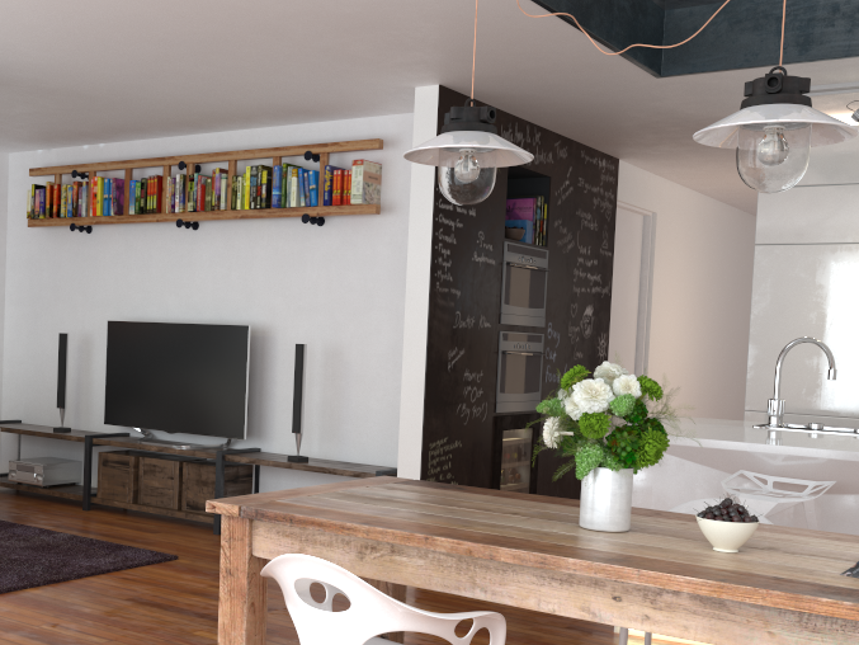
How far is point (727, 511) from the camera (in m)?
2.685
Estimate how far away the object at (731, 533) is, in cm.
273.5
